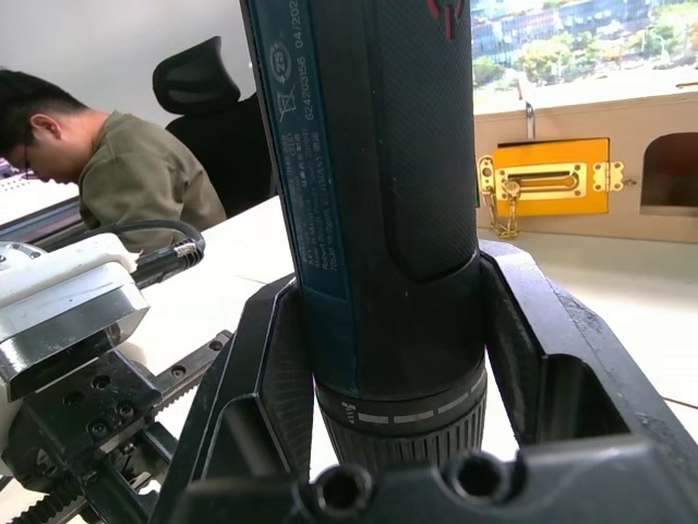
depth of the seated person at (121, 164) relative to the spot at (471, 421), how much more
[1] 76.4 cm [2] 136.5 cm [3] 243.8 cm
[1]
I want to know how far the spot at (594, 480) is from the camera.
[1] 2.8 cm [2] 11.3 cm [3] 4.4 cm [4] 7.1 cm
[3]
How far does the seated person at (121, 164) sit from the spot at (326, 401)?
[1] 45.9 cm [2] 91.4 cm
[2]
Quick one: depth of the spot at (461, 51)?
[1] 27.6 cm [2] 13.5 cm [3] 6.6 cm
[3]
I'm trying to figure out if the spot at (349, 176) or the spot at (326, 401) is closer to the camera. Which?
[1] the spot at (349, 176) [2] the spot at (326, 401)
[1]
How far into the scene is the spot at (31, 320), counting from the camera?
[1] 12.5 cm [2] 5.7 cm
[1]
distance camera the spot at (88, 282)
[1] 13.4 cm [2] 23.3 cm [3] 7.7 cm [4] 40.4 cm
[1]
